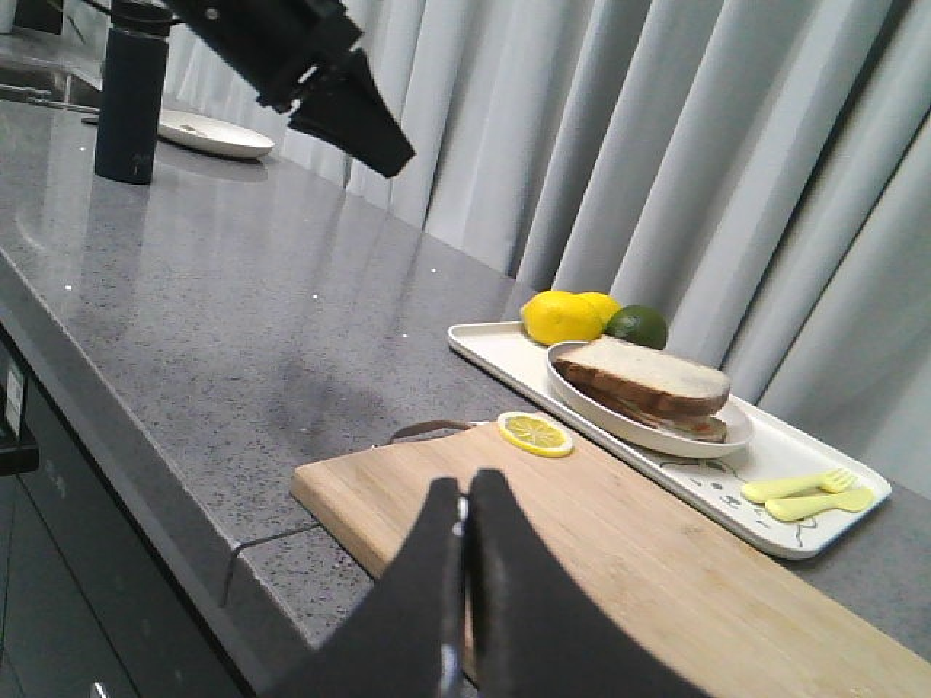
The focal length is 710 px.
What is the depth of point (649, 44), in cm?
89.2
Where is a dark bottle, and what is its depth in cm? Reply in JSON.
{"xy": [137, 47], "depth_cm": 87.0}
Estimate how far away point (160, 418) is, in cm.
44.4
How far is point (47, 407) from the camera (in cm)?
57.0
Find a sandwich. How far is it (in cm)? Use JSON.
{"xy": [650, 386], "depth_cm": 60.2}
